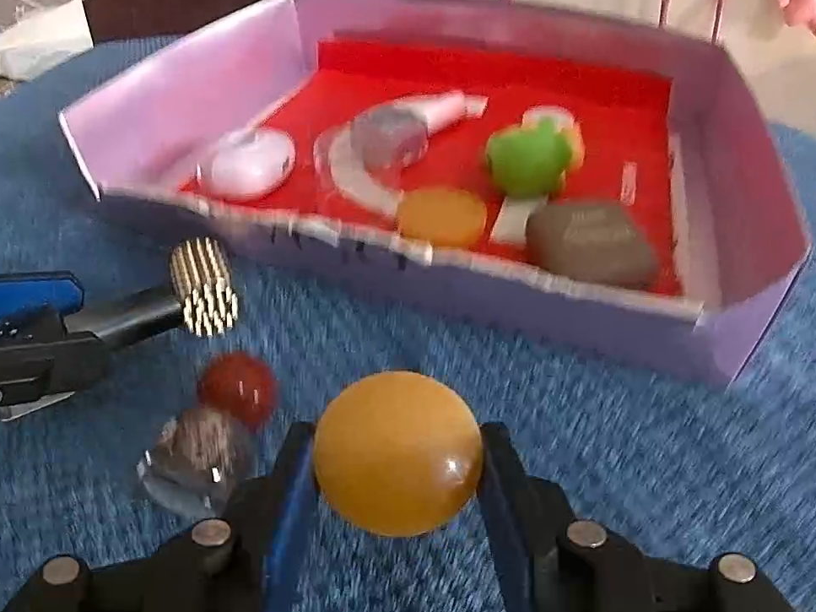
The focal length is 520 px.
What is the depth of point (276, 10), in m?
0.327
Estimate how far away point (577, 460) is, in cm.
14.9
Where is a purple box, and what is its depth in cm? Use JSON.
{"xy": [138, 137], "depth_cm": 25.5}
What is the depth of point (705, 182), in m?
0.243
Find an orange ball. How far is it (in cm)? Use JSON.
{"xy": [396, 441], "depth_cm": 10.1}
